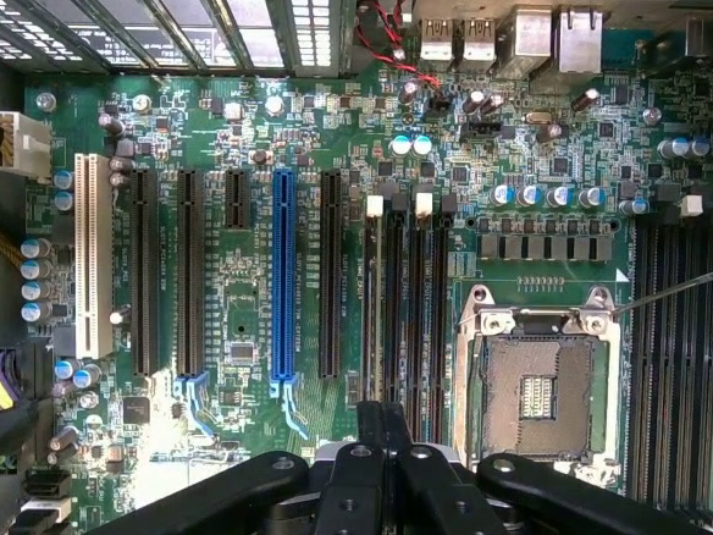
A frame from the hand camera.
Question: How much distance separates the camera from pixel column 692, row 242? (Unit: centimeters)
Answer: about 22.1cm

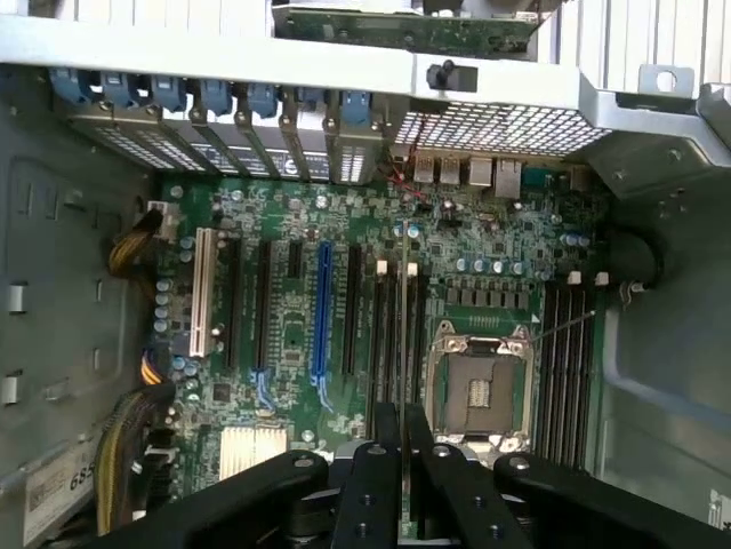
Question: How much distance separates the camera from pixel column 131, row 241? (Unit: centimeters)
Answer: about 24.2cm

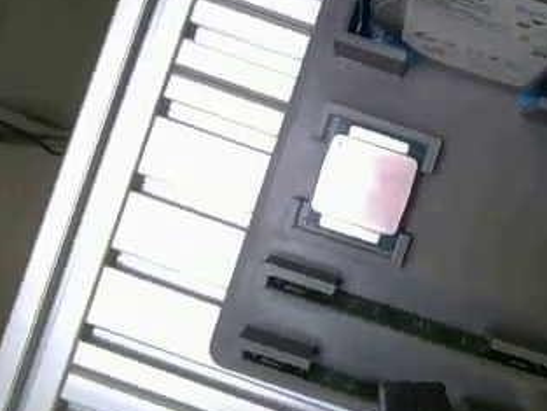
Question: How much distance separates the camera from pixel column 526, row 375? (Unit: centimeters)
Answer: about 30.0cm

